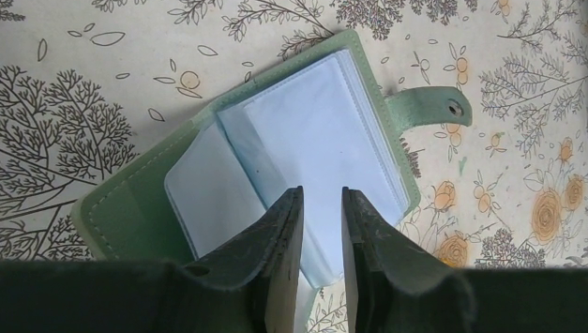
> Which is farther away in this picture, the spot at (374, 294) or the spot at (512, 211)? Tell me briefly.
The more distant is the spot at (512, 211).
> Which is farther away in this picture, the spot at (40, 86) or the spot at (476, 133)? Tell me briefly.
The more distant is the spot at (476, 133).
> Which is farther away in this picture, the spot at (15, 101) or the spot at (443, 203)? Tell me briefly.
The more distant is the spot at (443, 203).
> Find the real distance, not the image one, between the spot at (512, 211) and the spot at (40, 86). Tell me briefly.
Best guess: 0.279 meters.
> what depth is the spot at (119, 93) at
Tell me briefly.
Estimated at 0.154 meters.
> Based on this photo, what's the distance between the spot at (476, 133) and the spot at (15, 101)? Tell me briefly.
About 0.235 meters.
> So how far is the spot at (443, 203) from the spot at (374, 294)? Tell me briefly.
Straight line: 0.193 meters.
